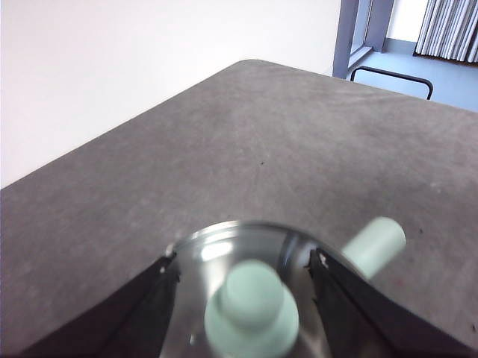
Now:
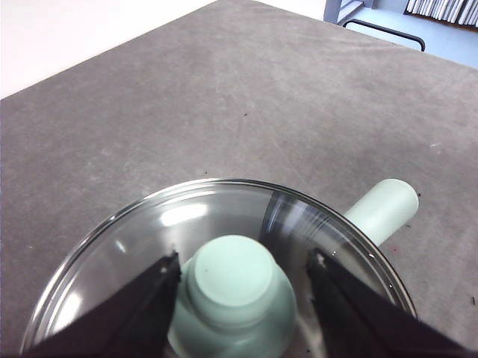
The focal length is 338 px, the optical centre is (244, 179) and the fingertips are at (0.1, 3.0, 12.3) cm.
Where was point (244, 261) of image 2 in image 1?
[260, 280]
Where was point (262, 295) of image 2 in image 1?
[274, 305]
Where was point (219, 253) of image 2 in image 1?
[244, 275]
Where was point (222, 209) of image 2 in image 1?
[245, 246]
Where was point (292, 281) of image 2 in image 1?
[297, 302]
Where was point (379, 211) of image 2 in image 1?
[371, 246]
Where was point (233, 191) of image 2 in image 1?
[253, 232]
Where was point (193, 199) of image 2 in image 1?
[222, 239]
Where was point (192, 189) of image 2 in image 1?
[218, 230]
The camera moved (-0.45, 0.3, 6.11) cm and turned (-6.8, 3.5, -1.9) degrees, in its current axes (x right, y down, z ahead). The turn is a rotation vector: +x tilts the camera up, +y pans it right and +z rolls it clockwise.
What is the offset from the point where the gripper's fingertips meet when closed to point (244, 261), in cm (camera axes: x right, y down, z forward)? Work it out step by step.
Same point in image 1: (260, 280)
Lens distortion: small
With the camera's turn undone = (260, 280) rotated by (6.8, -3.5, 1.9) degrees = (237, 238)
Parallax in y = 238 − 261 = -23 px
Pixels from centre = 238 − 179 = 59 px
Depth = (focal length × move down − pixels from centre × move ahead) ÷ parallax = (338 × 0.3 − 59 × 6.11) ÷ (-23) = (101.4 − 360.49) ÷ (-23) = -259.09 ÷ (-23) = 11.3 cm
Right of the camera = (x − centre x) × depth ÷ focal length = (244 − 244) × 11.3 ÷ 338 = 0.0 cm
Down from the camera = (y − centre y) × depth ÷ focal length = (261 − 179) × 11.3 ÷ 338 = 2.7 cm
From the fingertips = (right, down, depth) − fingertips = (0.0, 2.7, 11.3) − (0.1, 3.0, 12.3) = (-0.1, -0.3, -1.0) cm
Between the fingers? yes
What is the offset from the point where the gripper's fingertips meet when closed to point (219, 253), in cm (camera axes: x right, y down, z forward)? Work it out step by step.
Same point in image 1: (244, 275)
Lens distortion: small
With the camera's turn undone = (244, 275) rotated by (6.8, -3.5, 1.9) degrees = (221, 233)
Parallax in y = 233 − 253 = -20 px
Pixels from centre = 233 − 179 = 54 px
Depth = (focal length × move down − pixels from centre × move ahead) ÷ parallax = (338 × 0.3 − 54 × 6.11) ÷ (-20) = (101.4 − 329.94) ÷ (-20) = -228.54 ÷ (-20) = 11.4 cm
Right of the camera = (x − centre x) × depth ÷ focal length = (219 − 244) × 11.4 ÷ 338 = -0.8 cm
Down from the camera = (y − centre y) × depth ÷ focal length = (253 − 179) × 11.4 ÷ 338 = 2.5 cm
From the fingertips = (right, down, depth) − fingertips = (-0.8, 2.5, 11.4) − (0.1, 3.0, 12.3) = (-0.9, -0.5, -0.9) cm
Between the fingers? yes
